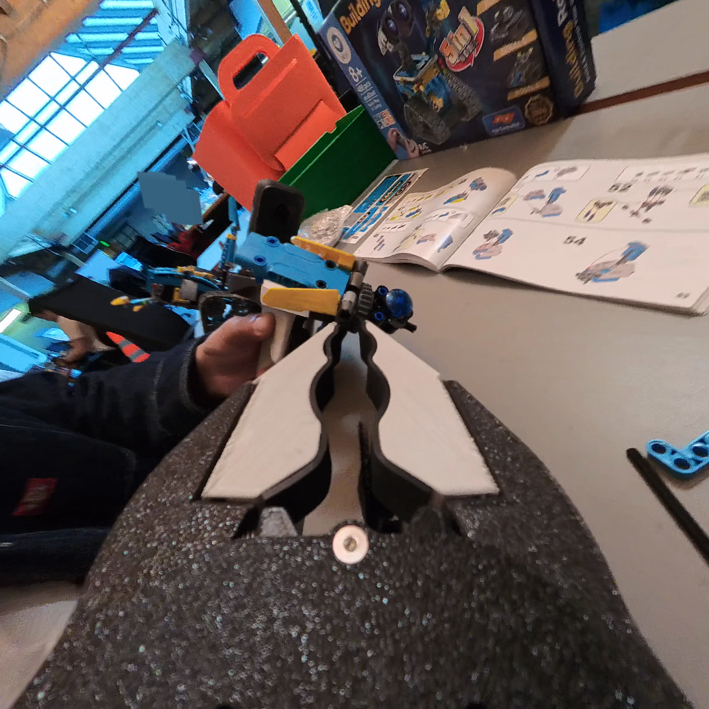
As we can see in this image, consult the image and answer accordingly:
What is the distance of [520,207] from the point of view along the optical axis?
260 millimetres

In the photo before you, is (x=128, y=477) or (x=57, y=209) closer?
(x=128, y=477)

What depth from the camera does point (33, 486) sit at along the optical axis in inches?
11.69

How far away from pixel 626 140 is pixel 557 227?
0.109 meters

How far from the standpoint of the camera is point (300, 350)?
0.110 meters

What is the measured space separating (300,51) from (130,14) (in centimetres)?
665.2

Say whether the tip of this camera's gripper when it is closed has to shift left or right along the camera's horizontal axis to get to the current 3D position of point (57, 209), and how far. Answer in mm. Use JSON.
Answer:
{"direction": "left", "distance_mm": 4808}

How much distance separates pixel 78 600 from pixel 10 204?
22.956 feet

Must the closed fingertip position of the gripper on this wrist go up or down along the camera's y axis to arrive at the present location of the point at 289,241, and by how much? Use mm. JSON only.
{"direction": "up", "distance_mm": 96}

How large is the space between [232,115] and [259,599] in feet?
2.696

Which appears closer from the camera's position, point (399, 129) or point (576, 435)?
point (576, 435)

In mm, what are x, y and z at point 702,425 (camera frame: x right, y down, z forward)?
(146, 30, 125)

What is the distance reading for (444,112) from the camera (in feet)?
1.357

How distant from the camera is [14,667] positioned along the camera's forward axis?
0.232 meters

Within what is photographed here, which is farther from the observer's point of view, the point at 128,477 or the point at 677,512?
the point at 128,477

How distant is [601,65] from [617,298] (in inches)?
14.53

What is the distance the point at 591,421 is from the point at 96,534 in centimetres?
45.6

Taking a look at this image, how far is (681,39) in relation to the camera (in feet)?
0.926

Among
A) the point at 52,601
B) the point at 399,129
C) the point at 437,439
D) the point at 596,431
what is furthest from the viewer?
the point at 399,129

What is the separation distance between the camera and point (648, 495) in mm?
123

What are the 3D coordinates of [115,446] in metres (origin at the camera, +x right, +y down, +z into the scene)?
(-0.294, 0.114, 0.367)

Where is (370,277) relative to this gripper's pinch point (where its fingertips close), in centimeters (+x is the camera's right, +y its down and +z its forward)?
(2.1, -8.2, 22.4)

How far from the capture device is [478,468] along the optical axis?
0.069 m

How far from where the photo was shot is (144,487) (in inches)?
2.55

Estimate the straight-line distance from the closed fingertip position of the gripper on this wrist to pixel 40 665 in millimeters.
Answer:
379

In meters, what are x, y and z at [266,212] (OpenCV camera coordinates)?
(-0.080, -0.129, 0.270)

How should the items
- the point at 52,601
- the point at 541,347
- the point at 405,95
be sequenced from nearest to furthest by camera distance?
the point at 541,347 → the point at 52,601 → the point at 405,95
